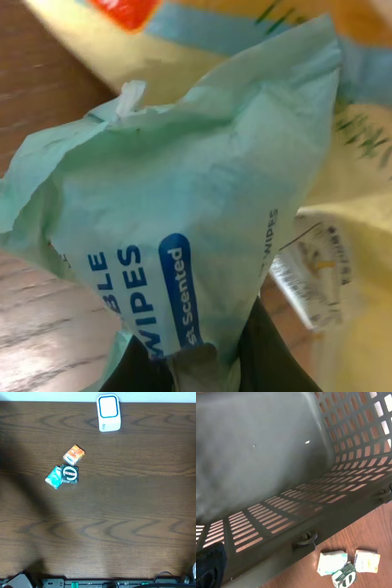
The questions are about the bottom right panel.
1. Report fingertip-to-grey basket at (270, 462) range. Use centimetres.
32.5 cm.
